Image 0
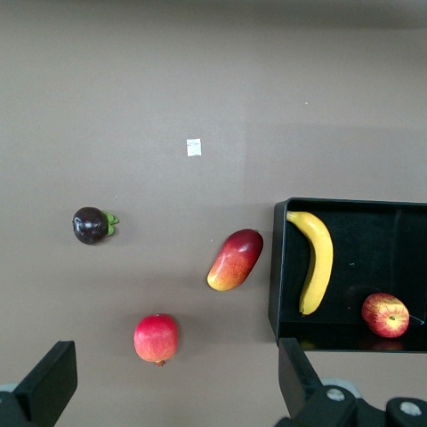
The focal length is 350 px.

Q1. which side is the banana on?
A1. right

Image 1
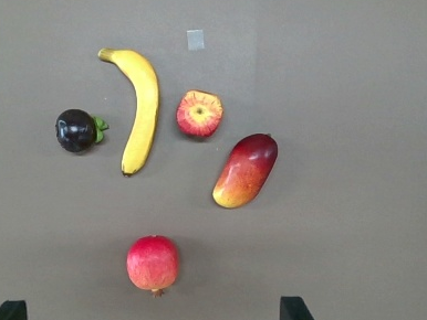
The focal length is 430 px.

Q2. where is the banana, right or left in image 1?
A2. left

